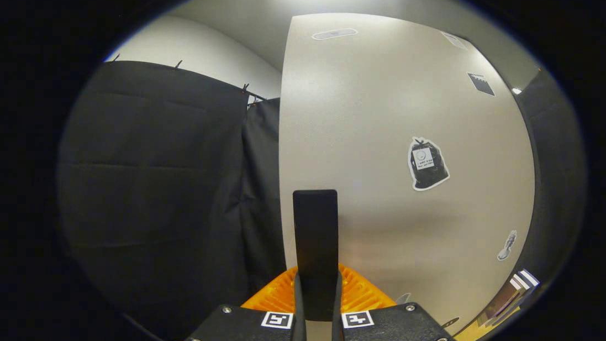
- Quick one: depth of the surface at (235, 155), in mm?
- Maybe 1158 mm.
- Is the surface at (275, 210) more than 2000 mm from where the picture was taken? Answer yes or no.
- no
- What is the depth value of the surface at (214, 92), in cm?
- The depth is 104.1 cm.
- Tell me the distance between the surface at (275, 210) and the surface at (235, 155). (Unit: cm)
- Around 51.4 cm, point to point.
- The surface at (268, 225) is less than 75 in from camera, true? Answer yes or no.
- yes
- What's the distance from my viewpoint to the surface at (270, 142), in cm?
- Looks like 121.7 cm.
